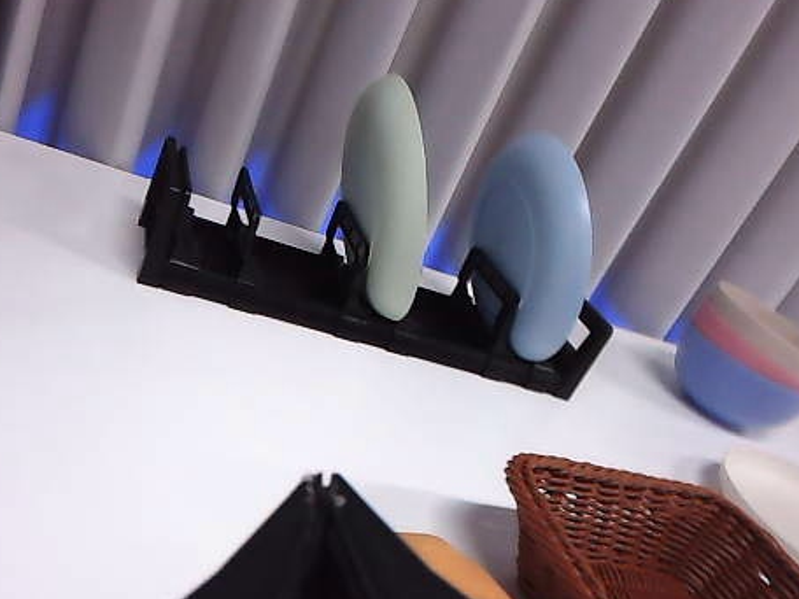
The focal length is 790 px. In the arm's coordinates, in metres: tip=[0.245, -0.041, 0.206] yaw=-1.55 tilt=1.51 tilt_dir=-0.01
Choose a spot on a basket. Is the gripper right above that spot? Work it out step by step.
Basket: pixel (635, 559)
Where the gripper would land: below the image
Gap right in the image ≈ 0.279 m
Gap up in the image ≈ 0.285 m
Image right, in the arm's axes = (cos(yaw), sin(yaw)) = (cos(-1.55), sin(-1.55)) = (0.021, -1.000)
Image up, in the arm's axes = (-sin(yaw), cos(yaw)) = (1.000, 0.021)
Move = gap right × image right + gap up × image up = 0.279 × (0.021, -1.000) + 0.285 × (1.000, 0.021) = (0.291, -0.273) m
Target = tip + move = (0.245, -0.041) + (0.291, -0.273) = (0.536, -0.314) m
Length of the move = √(0.291² + (-0.273)²) = 0.399 m
Lined up (within 0.02 m)? 0.399 ≥ 0.02, so no
